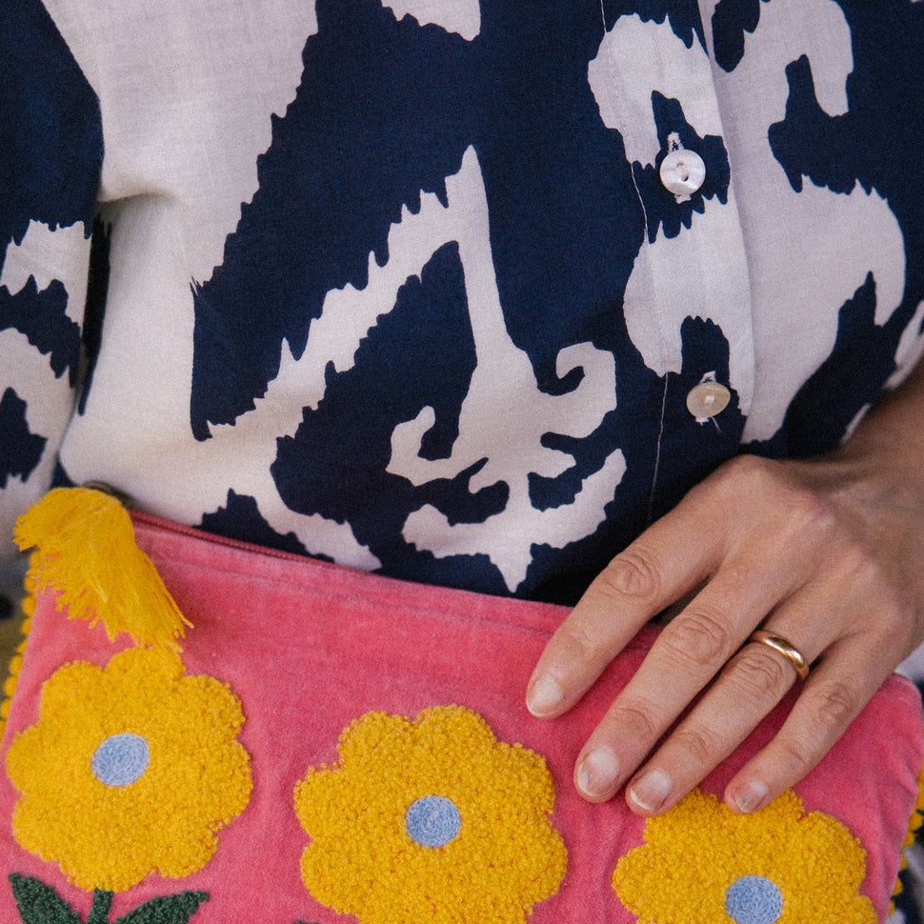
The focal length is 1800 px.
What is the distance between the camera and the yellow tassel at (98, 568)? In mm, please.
Close to 455 mm.
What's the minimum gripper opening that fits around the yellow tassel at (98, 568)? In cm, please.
It's about 2.6 cm across.
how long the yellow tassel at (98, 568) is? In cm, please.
5.1 cm or so.
